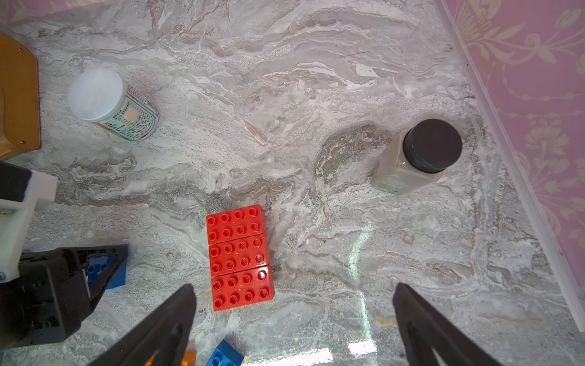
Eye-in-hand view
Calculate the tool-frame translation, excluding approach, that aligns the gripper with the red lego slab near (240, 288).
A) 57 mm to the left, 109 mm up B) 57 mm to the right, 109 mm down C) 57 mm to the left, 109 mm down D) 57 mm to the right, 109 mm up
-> C
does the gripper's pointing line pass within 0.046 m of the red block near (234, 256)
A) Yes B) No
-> B
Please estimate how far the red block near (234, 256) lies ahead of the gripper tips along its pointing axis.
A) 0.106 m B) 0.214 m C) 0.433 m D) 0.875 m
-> A
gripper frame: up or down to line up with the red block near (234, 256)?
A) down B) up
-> A
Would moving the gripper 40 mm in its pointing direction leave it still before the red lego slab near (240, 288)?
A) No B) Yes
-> B
